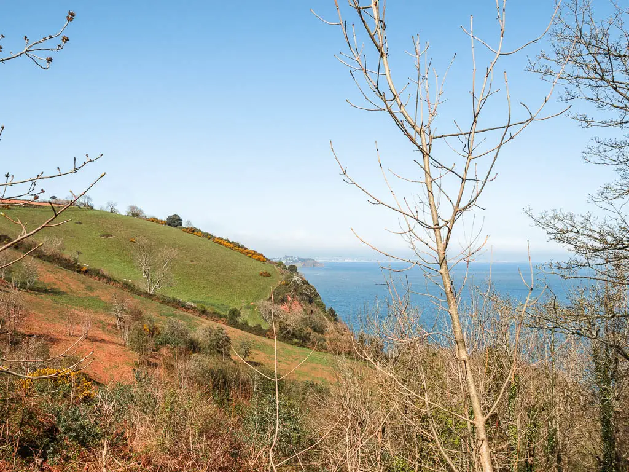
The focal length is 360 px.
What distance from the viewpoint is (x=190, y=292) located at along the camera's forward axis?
142 feet

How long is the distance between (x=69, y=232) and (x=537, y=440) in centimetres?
5642

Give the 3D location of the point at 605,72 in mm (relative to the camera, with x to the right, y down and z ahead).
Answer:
(5451, -3068, 6715)

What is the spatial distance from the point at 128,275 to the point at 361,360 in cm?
3732

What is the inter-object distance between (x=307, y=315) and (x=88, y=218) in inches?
1542

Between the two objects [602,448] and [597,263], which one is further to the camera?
[602,448]

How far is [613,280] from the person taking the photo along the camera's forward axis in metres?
7.41

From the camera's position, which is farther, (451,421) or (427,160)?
(451,421)

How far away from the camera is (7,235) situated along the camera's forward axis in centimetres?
3381

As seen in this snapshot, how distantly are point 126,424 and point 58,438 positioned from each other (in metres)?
1.80

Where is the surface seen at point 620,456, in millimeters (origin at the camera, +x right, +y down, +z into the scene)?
(10657, 7664, 12469)

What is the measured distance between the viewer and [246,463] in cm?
935

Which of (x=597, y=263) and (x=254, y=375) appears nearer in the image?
(x=597, y=263)

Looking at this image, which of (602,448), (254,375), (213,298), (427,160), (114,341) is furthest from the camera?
(213,298)

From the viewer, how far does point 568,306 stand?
25.6 ft

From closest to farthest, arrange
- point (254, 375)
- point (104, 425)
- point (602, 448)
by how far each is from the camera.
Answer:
point (104, 425) < point (602, 448) < point (254, 375)

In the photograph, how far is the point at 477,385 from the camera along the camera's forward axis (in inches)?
185

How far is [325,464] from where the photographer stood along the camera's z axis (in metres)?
11.7

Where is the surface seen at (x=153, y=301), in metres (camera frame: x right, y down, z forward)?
(-14.91, 6.07, 33.25)

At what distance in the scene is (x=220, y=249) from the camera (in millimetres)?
58719

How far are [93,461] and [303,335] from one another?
94.4 ft

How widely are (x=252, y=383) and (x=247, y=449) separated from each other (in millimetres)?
7814

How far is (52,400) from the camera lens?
36.1ft
